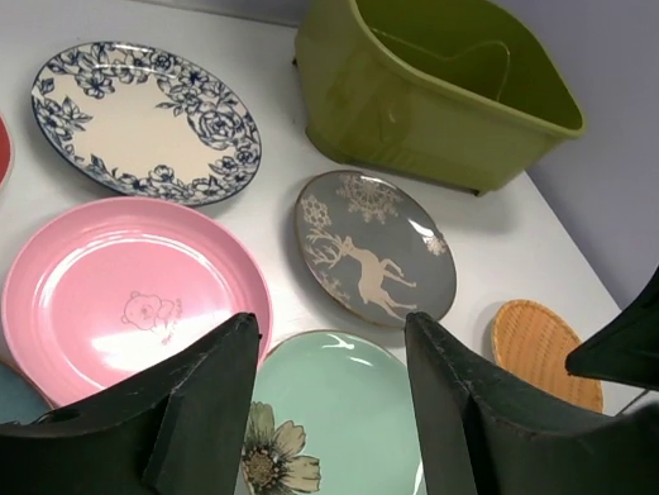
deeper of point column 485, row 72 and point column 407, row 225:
Point column 485, row 72
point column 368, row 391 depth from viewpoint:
0.463 metres
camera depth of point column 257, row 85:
0.640 metres
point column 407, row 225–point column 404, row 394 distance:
0.217 metres
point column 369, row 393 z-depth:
0.463 metres
